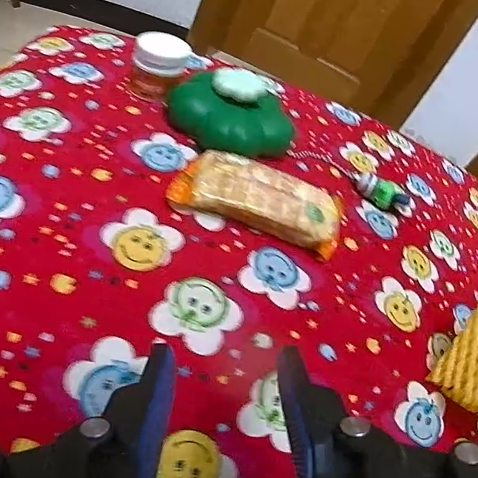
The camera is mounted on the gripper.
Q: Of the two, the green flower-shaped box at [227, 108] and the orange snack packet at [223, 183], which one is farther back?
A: The green flower-shaped box, it's more distant.
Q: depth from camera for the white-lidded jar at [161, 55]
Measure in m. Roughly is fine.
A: The depth is 0.24 m.
